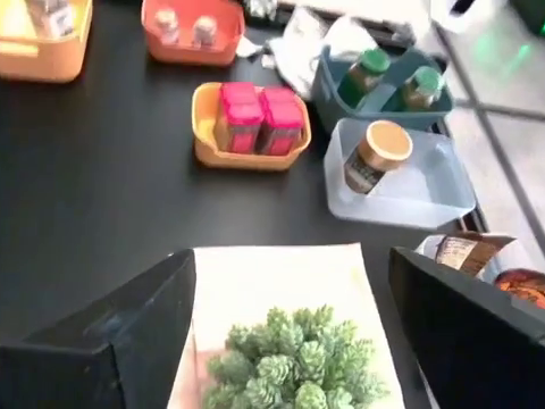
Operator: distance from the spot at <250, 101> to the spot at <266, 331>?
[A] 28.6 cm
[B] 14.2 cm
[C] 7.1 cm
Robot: A
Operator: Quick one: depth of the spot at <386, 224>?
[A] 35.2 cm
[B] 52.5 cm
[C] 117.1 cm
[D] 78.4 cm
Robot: B
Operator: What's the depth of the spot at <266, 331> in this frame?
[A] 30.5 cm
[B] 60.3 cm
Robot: A
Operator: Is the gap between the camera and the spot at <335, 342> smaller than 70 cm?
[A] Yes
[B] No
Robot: A
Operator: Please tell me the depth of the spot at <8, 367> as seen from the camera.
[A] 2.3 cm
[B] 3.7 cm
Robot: B
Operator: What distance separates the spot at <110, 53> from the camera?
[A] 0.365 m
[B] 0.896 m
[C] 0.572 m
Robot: C
